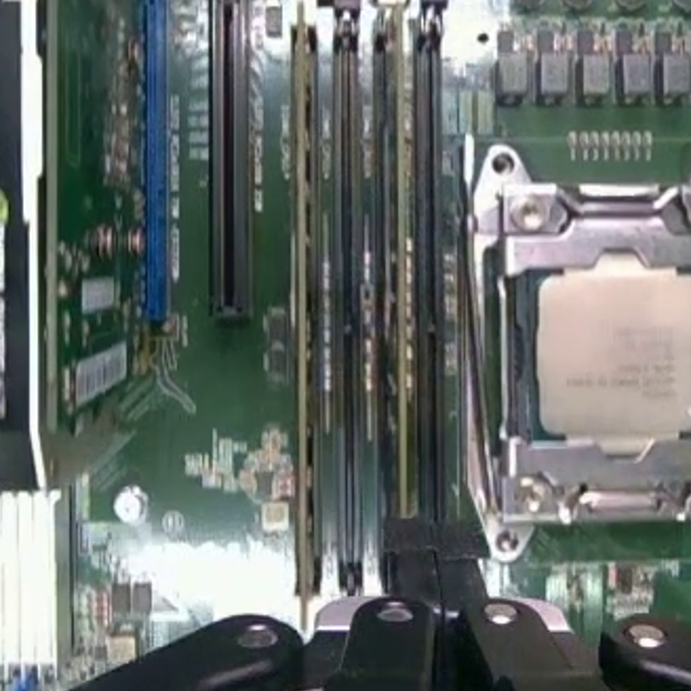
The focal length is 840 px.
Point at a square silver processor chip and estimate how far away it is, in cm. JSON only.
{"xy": [622, 329], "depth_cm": 20.5}
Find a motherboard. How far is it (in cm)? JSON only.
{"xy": [407, 129], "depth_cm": 20.9}
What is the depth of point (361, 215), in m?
0.208
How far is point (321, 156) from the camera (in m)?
0.208
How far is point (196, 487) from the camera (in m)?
0.206
